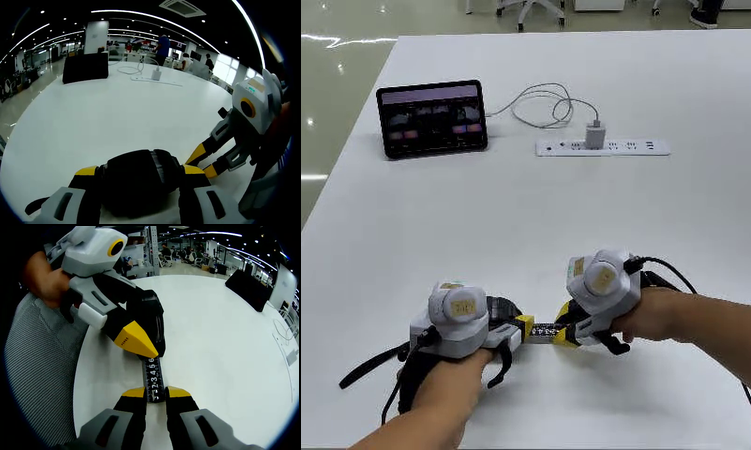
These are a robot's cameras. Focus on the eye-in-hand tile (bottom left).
**What is the distance between pixel [125, 343] and the blade at [153, 375], measured point to point? (in inches) Tell me briefly.**
distance from pixel [125, 343] to the blade at [153, 375] is roughly 2.1 inches

**Quick check: how far is pixel [145, 393] from pixel [178, 383]? (in inches) Tell me briefly.**
distance from pixel [145, 393] to pixel [178, 383] is roughly 2.3 inches

**How far into the scene is the blade at [153, 375], counting from the camera? (in inches) Tell me briefly.**
From where the picture was taken, the blade at [153, 375] is about 4.7 inches away.

**Find the distance between pixel [184, 325] and pixel [155, 369]. (in inches) Tell me briefly.**
The distance of pixel [184, 325] from pixel [155, 369] is about 4.5 inches.

